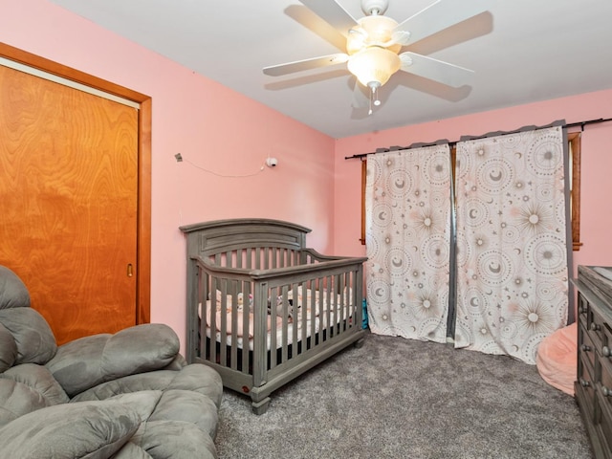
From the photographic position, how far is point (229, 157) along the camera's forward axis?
2604 millimetres

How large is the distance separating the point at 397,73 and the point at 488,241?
1709 mm

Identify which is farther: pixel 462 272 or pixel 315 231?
pixel 315 231

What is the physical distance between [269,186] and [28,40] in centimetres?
184

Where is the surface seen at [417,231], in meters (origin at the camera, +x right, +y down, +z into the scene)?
(1.14, 0.02, 3.19)

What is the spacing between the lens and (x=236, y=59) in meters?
2.12

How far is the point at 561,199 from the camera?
258 cm

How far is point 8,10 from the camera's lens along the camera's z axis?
1.48m

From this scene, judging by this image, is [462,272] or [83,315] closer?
[83,315]

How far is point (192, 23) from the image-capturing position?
175cm

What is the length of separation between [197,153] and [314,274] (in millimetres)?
1261

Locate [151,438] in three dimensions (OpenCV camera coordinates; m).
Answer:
(-0.46, 0.62, 0.92)

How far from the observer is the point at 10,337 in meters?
1.09

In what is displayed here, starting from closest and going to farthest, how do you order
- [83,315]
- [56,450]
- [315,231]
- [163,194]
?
1. [56,450]
2. [83,315]
3. [163,194]
4. [315,231]

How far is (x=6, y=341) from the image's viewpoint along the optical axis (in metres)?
1.06

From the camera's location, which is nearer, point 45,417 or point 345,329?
point 45,417

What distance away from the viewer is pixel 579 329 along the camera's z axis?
1872 mm

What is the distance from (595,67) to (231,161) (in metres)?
2.76

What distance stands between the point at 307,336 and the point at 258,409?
627 millimetres

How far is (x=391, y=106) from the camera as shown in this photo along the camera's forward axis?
288 centimetres

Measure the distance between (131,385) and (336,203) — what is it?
3050 mm

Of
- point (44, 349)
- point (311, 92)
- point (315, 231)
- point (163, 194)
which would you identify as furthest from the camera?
point (315, 231)

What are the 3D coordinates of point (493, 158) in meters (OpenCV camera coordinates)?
(1.72, -0.65, 2.85)
